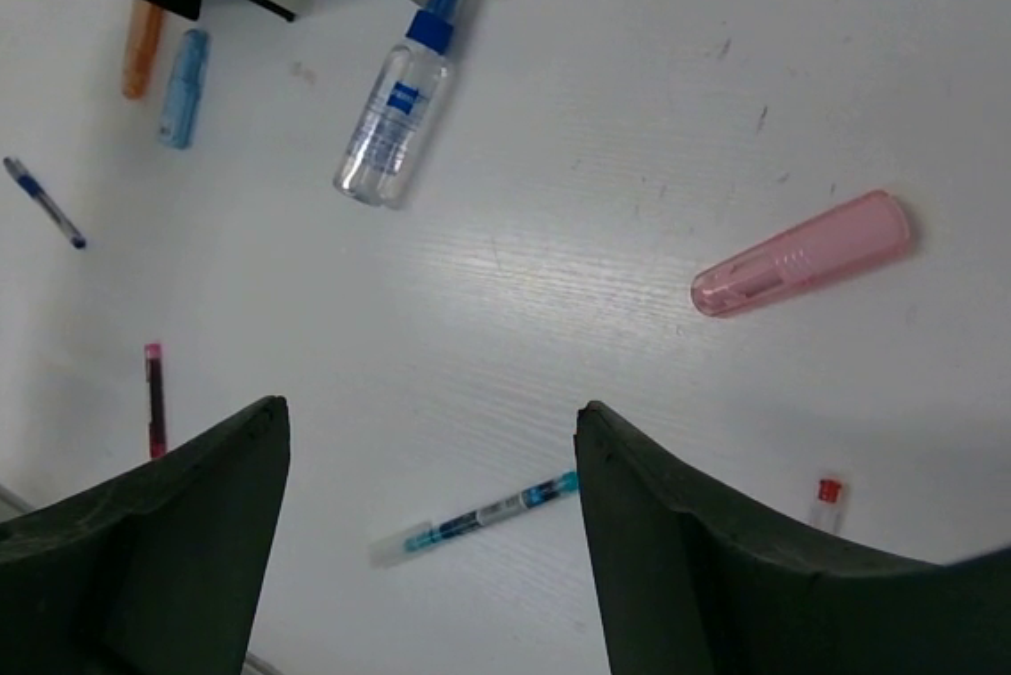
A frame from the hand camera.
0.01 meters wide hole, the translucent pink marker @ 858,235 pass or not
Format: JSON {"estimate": false}
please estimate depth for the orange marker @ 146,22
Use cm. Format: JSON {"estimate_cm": 52.4}
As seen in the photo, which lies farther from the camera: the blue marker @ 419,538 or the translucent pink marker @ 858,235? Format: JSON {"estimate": "blue marker"}
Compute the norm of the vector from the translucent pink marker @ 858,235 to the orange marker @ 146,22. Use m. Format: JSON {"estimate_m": 0.505}
